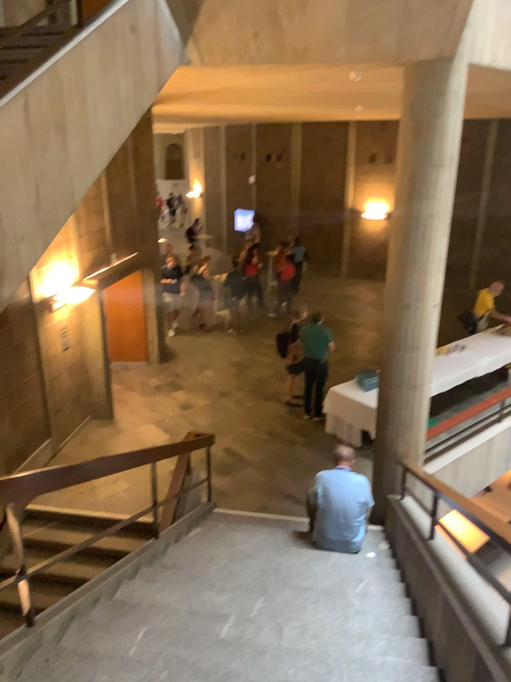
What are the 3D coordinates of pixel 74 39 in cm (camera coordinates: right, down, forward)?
(-98, -160, 308)

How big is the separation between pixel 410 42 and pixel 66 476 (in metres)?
4.02

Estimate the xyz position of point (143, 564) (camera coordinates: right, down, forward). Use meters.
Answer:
(-0.76, 1.59, 3.90)

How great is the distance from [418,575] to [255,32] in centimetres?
429

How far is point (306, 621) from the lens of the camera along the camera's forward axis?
318 centimetres

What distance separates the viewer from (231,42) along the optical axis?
483cm

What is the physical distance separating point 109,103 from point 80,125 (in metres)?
0.44

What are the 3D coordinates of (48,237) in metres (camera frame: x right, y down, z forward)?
(-1.08, -0.50, 2.95)

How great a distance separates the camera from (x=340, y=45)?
4.64 meters

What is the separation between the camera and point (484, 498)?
8.71 feet

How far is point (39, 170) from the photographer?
2812 mm

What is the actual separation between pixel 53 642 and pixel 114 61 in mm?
3291

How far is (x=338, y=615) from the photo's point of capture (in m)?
3.29

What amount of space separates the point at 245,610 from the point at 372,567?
133 centimetres

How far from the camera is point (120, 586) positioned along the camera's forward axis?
343cm

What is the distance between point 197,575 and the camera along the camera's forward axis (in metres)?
3.81

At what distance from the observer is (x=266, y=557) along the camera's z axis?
14.3 ft
